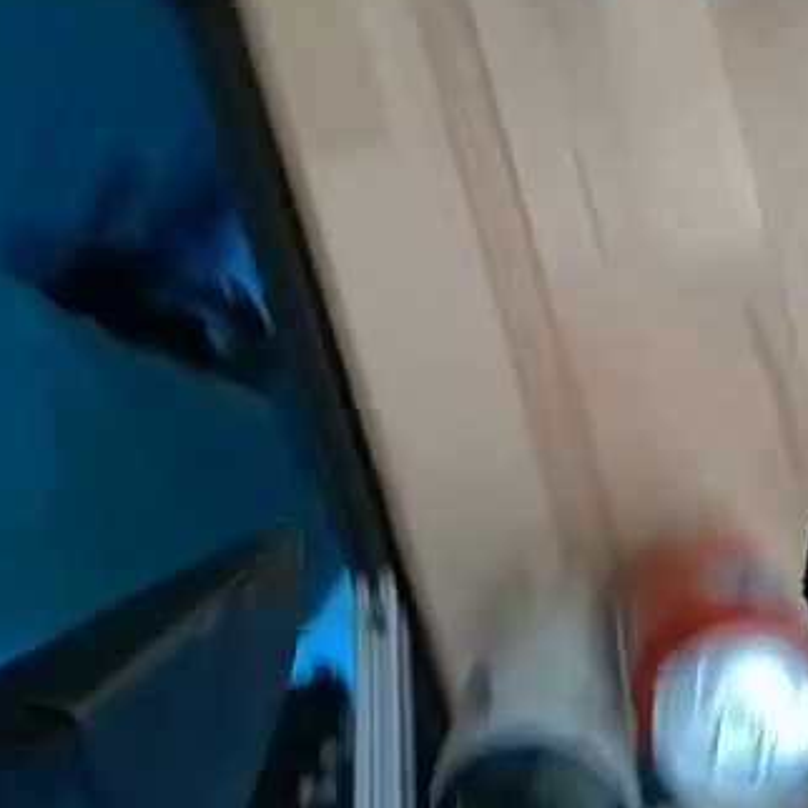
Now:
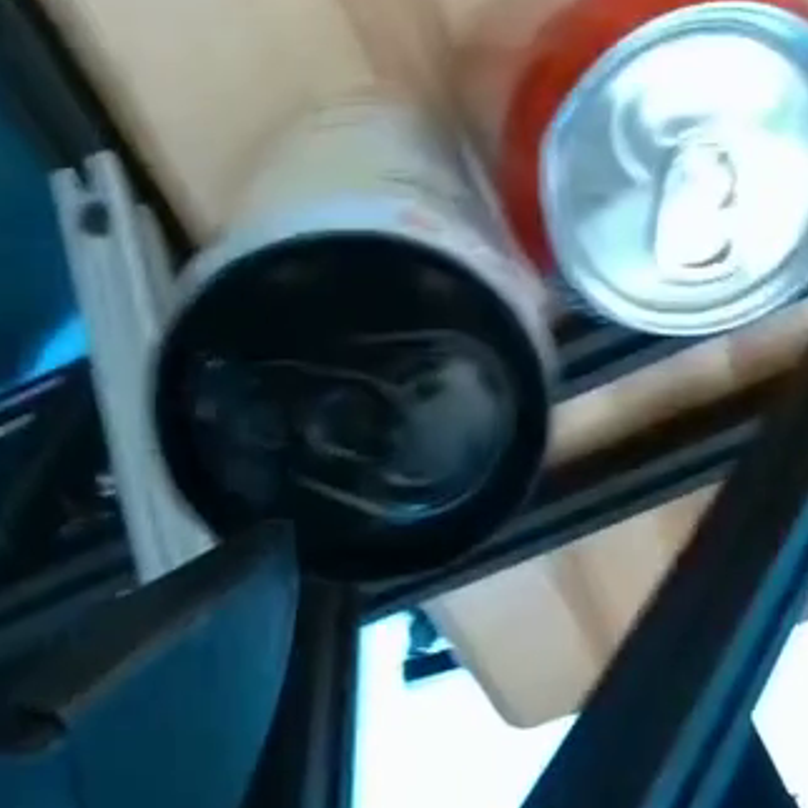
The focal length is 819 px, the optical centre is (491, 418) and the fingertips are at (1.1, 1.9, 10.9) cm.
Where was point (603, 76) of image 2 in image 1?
[691, 656]
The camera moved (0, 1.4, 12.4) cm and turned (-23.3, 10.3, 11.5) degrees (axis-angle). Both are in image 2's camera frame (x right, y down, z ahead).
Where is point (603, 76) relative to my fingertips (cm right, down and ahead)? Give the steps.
Same point in image 1: (691, 656)
Lens distortion: small
With the camera's turn undone = (691, 656) rotated by (23.3, -10.3, -11.5) degrees = (544, 288)
Shift in y = 288 - 76 = 212 px
Pixels from centre = 288 - 418 = -130 px
Depth = (focal length × move down - pixels from centre × move ahead) / shift = (819 × 1.4 - (-130) × 12.4) / 212 = (1146.6 - (-1612)) / 212 = 2758.6 / 212 = 13.0 cm
Right of the camera = (x - centre x) × depth / focal length = (603 - 491) × 13.0 / 819 = 1.8 cm
Down from the camera = (y - centre y) × depth / focal length = (76 - 418) × 13.0 / 819 = -5.4 cm
From the fingertips = (right, down, depth) - fingertips = (1.8, -5.4, 13.0) - (1.1, 1.9, 10.9) = (0.7, -7.3, 2.1) cm
Would closing now pinch that exact spot? no
